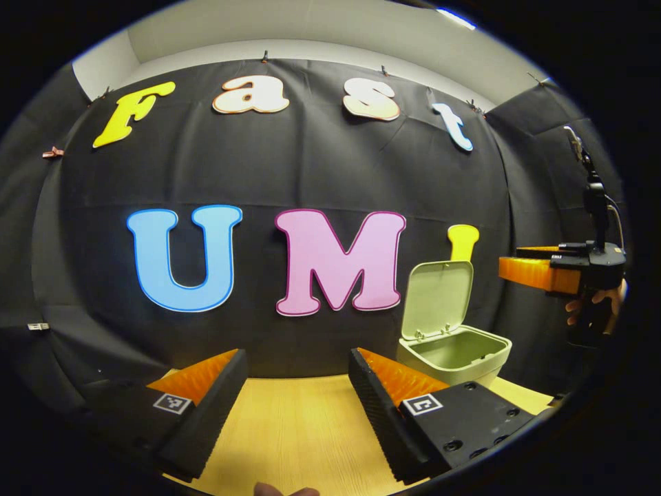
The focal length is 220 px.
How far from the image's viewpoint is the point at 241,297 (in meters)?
0.520

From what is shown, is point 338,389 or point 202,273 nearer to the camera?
point 202,273

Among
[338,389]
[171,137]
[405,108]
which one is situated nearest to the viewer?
[171,137]

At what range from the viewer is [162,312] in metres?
0.457

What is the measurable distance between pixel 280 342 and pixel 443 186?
0.761 meters

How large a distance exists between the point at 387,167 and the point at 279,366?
768 millimetres

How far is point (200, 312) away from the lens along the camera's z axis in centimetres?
48.9

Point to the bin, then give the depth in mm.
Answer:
(454, 352), 461 mm

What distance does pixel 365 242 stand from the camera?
59.8 centimetres

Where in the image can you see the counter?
(296, 426)

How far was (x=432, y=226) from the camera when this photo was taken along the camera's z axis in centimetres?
64.8

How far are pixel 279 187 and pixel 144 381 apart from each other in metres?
0.918

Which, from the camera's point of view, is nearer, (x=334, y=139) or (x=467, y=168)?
(x=334, y=139)

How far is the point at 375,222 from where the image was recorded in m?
0.606

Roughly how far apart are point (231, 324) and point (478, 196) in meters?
0.984

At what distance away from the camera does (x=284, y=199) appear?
0.540 meters

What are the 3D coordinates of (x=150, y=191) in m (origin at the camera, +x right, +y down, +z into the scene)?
(-0.483, -0.187, 0.435)

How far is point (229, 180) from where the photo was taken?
500 mm

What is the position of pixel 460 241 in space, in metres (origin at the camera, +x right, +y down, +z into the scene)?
(0.454, -0.029, 0.671)
